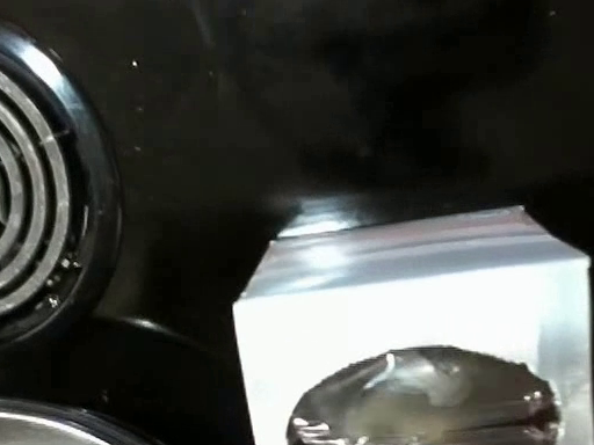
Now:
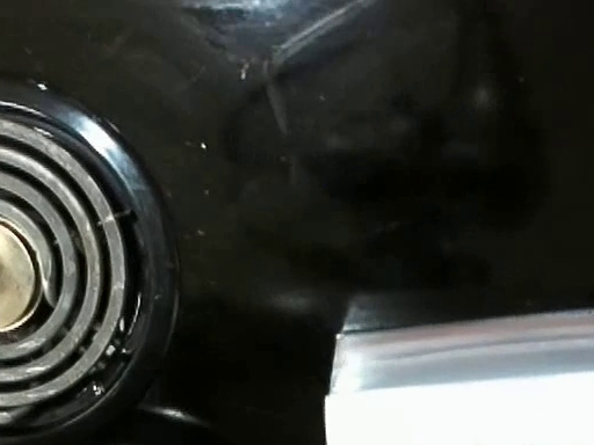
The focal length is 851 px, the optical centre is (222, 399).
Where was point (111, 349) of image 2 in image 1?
[65, 262]
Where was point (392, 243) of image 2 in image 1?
[319, 151]
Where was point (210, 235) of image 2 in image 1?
[148, 150]
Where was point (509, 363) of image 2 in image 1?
[404, 265]
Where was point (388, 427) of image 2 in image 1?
[291, 328]
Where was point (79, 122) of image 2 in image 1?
[15, 43]
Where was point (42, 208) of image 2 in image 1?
out of view
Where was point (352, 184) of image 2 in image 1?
[278, 95]
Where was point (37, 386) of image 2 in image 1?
out of view
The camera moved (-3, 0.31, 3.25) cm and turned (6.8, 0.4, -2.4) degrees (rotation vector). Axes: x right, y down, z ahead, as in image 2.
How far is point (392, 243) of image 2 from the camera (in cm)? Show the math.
Match in image 1: (319, 151)
Lens distortion: small
Without the rotation = (319, 151) rotated by (-6.8, -0.4, 2.4) degrees = (318, 262)
Disparity in x = 318 - 392 = -74 px
Pixels from centre = 318 - 222 = 96 px
Depth = (focal length × move right - pixels from centre × move ahead) / disparity = (851 × (-3) - 96 × 3.25) / (-74) = (-2553 - 312) / (-74) = -2865 / (-74) = 38.7 cm
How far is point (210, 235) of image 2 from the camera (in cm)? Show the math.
Match in image 1: (148, 150)
Lens distortion: small
Without the rotation = (148, 150) rotated by (-6.8, -0.4, 2.4) degrees = (152, 253)
Disparity in x = 152 - 210 = -58 px
Pixels from centre = 152 - 222 = -70 px
Depth = (focal length × move right - pixels from centre × move ahead) / disparity = (851 × (-3) - (-70) × 3.25) / (-58) = (-2553 - (-227.5)) / (-58) = -2325.5 / (-58) = 40.1 cm
